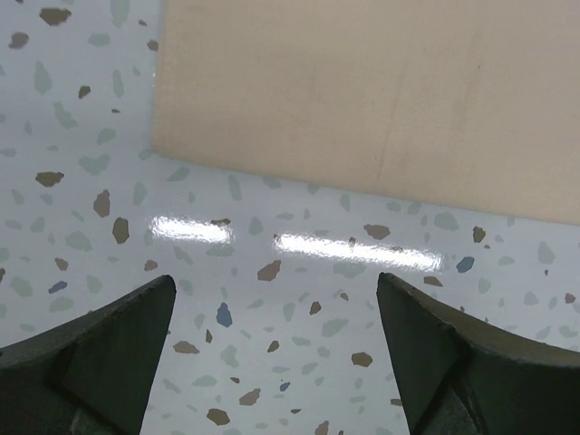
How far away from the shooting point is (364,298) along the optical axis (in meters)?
0.287

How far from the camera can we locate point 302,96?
0.809 feet

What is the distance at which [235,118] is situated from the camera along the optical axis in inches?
9.76

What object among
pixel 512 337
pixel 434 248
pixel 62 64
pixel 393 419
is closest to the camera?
pixel 512 337

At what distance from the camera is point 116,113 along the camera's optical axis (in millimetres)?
243

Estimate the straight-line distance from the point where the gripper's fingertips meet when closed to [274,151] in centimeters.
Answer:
13.0

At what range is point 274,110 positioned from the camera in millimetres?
248

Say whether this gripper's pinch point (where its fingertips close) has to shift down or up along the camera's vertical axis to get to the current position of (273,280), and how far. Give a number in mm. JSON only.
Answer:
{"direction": "down", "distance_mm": 23}

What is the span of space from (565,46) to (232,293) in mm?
302

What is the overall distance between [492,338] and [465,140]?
0.214 m

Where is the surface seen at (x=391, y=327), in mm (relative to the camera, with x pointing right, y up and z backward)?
(35, -39, -130)

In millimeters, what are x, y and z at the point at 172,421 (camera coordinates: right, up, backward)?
(-108, -176, -306)

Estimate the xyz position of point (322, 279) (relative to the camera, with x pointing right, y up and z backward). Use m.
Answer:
(0.021, -0.047, -0.281)

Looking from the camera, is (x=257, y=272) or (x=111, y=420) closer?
(x=111, y=420)

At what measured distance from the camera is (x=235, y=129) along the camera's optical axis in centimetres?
25.0

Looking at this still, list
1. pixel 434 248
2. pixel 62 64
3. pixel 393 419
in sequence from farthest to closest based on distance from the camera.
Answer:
pixel 393 419 > pixel 434 248 > pixel 62 64

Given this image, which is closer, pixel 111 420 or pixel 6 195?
pixel 111 420

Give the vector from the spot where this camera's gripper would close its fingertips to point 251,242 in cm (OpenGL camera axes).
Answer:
(-2.6, 0.8, -12.2)

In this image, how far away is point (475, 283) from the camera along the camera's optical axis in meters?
0.289

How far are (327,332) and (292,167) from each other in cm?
13.9

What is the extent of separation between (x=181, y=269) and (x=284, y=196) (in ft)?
0.321

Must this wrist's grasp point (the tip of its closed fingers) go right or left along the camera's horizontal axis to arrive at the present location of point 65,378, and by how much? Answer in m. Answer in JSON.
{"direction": "left", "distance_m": 0.041}

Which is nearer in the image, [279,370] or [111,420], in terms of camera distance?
[111,420]

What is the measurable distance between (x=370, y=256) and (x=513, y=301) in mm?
133

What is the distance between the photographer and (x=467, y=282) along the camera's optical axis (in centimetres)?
28.9

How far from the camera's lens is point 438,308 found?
0.103 m

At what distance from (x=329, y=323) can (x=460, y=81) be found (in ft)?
0.684
